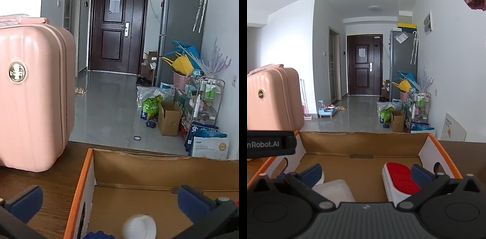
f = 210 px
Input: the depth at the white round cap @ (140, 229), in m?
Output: 0.241
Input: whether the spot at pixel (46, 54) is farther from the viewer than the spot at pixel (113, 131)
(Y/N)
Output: N.
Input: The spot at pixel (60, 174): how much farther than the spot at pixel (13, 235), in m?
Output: 0.281
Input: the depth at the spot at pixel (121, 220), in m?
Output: 0.266
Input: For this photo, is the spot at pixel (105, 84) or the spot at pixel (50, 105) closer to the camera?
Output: spot at pixel (50, 105)
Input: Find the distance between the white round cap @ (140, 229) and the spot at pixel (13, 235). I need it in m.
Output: 0.215
